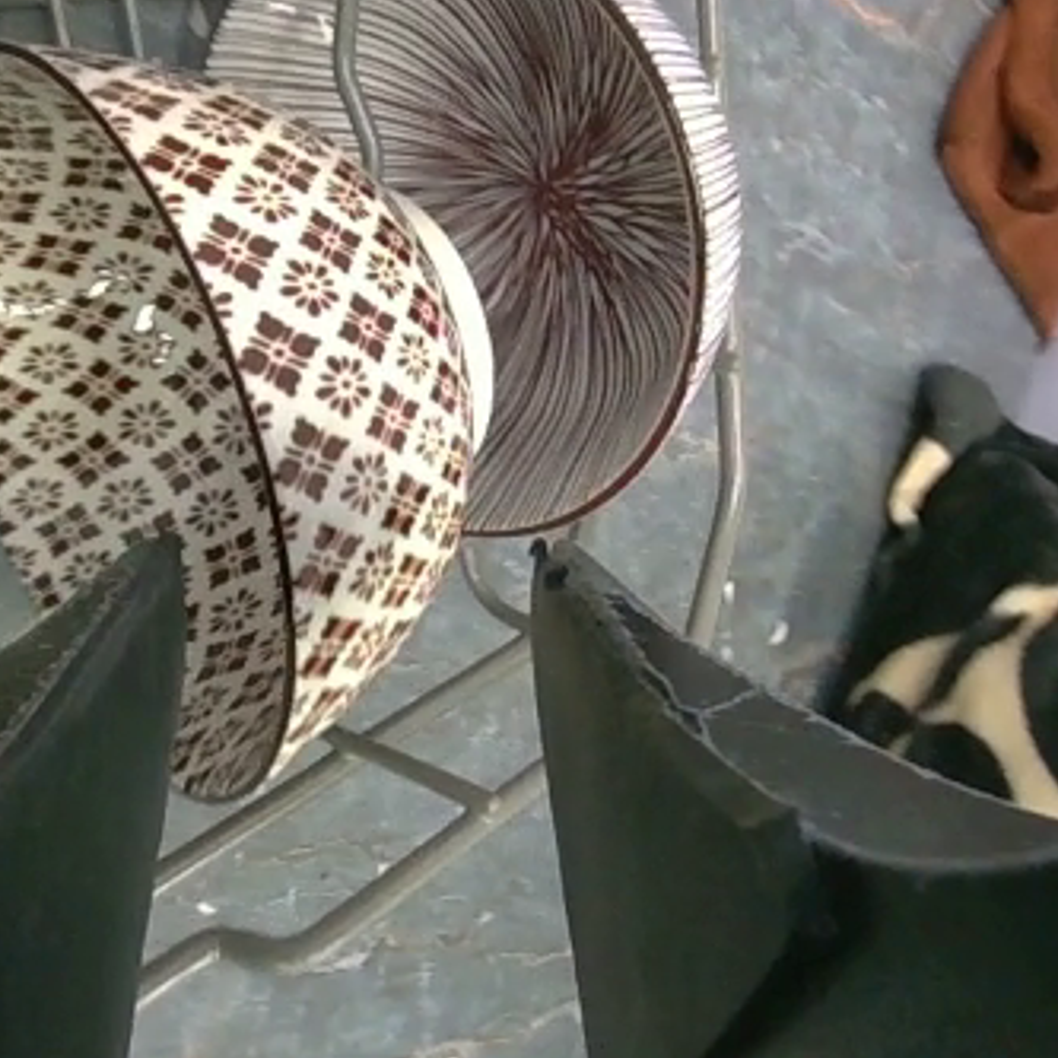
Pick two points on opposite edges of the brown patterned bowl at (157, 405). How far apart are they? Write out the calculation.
Actual size ≈ 9.0 cm
Opposite edges: (78, 52), (342, 713)
Size in the image = sqrt((342 - 78)^2 + (713 - 52)^2) = 712 px
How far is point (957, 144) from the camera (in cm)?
52.1
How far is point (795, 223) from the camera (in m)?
0.447
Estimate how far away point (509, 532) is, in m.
0.214
